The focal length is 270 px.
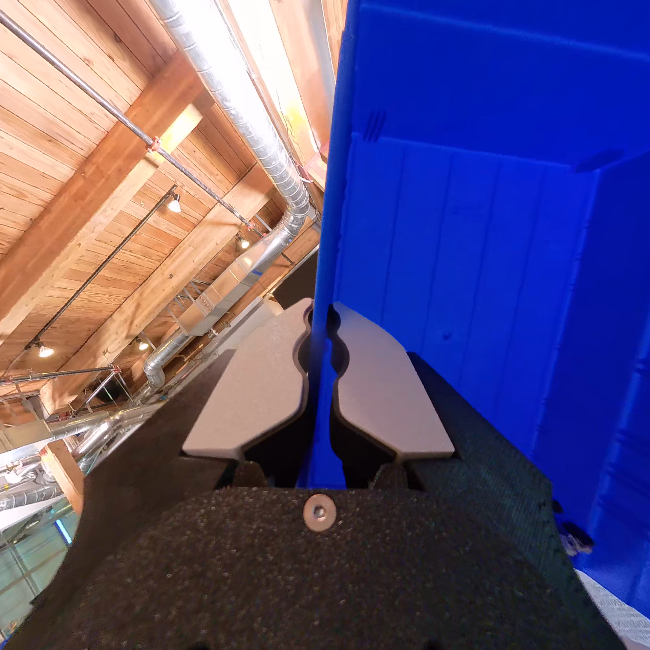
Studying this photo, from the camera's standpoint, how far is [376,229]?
0.618ft

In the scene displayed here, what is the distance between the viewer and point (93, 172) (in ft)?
6.668

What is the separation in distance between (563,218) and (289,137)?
2.791 metres

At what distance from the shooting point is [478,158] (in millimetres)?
186

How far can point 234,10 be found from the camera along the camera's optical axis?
4.891ft

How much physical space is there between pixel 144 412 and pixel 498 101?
5.032 meters

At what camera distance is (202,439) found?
6.5 centimetres

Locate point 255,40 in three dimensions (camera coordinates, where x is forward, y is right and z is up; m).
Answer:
(1.665, -0.425, 1.739)

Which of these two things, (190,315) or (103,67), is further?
(190,315)

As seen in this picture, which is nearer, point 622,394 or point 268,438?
point 268,438

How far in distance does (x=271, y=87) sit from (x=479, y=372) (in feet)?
8.253

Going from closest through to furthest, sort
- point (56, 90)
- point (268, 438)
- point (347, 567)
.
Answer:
1. point (347, 567)
2. point (268, 438)
3. point (56, 90)

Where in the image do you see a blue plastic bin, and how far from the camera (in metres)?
(492, 246), 0.195 metres

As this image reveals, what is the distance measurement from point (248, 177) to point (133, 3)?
1.586 m

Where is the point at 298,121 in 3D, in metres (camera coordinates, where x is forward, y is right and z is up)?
(2.352, -0.226, 1.757)

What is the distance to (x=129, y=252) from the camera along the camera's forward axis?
2943 mm

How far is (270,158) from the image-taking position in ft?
7.090

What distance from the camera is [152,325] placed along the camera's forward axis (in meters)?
4.207
